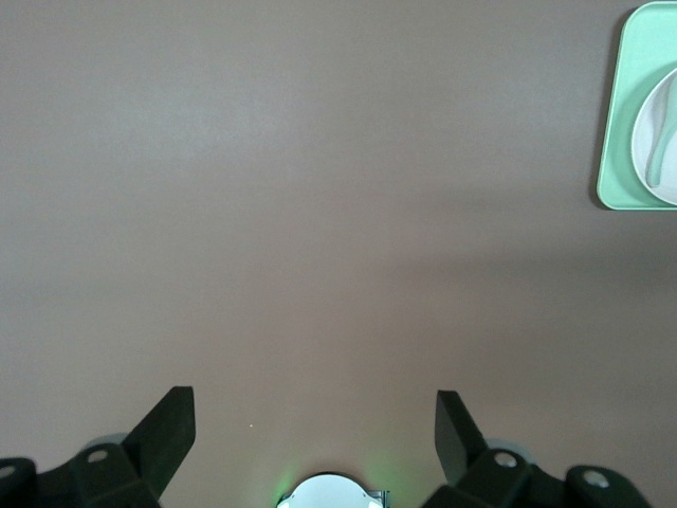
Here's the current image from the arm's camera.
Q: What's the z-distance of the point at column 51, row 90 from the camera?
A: 565 millimeters.
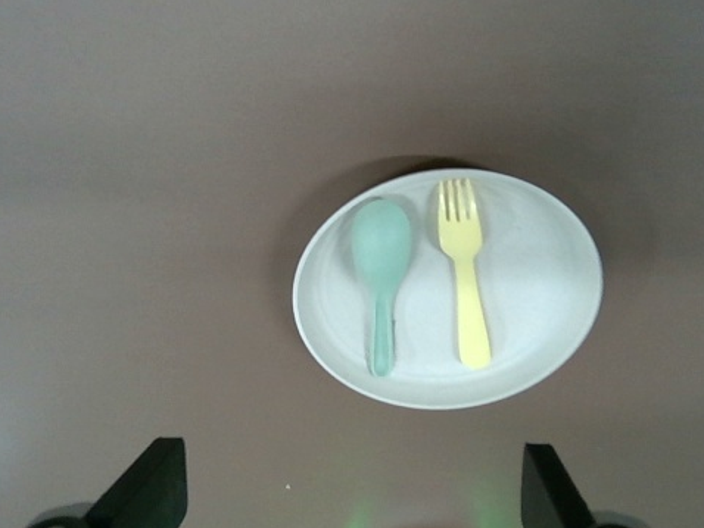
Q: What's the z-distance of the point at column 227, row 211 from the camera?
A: 362 millimeters.
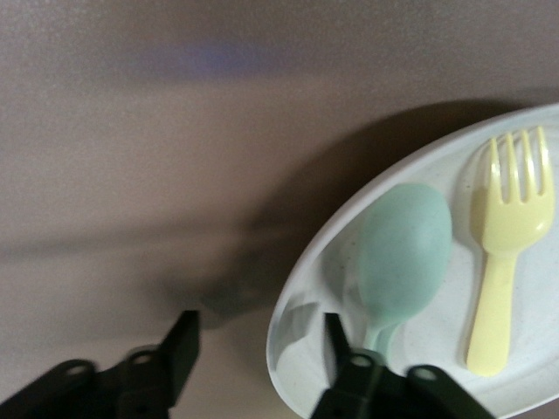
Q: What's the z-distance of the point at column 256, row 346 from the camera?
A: 172 millimeters.
